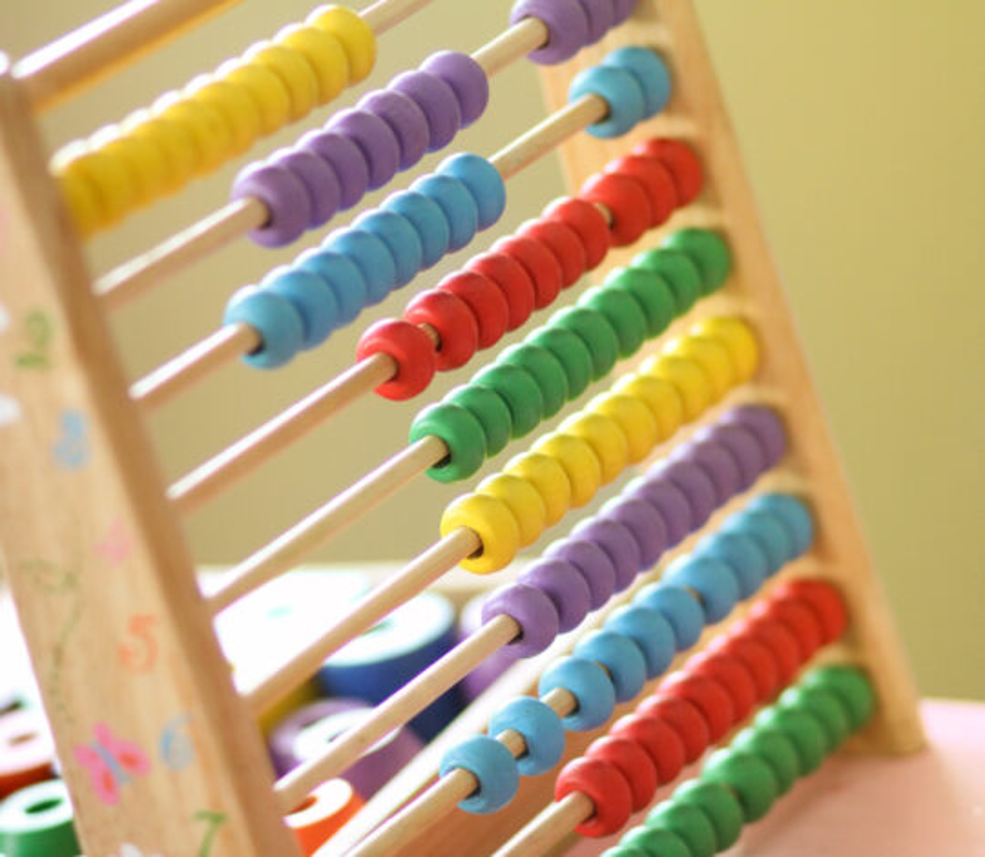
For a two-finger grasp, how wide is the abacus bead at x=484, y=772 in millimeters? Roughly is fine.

17 mm wide.

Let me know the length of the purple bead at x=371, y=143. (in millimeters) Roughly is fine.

It measures roughly 18 mm.

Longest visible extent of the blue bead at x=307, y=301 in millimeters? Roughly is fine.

That's around 17 mm.

